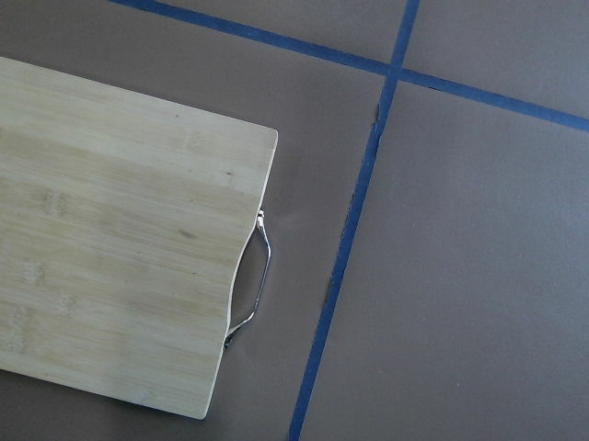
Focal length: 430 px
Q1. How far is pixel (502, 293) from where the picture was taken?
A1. 36.1 cm

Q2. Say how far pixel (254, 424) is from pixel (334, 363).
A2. 8.5 cm

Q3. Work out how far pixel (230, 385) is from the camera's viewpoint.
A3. 35.6 cm

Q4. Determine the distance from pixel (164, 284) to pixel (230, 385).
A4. 10.2 cm

